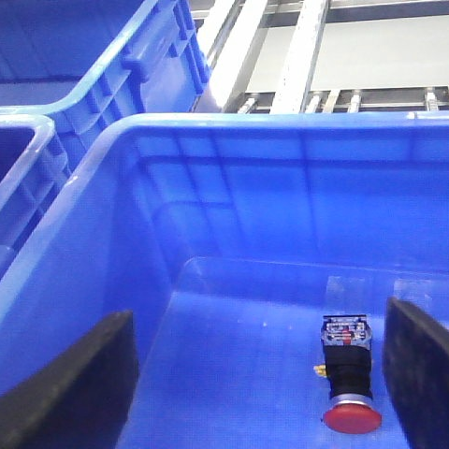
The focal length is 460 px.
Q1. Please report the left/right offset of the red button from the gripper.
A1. Right: 0.060 metres.

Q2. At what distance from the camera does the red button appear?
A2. 0.296 metres.

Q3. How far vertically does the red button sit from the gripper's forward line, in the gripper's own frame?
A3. Down: 0.155 metres.

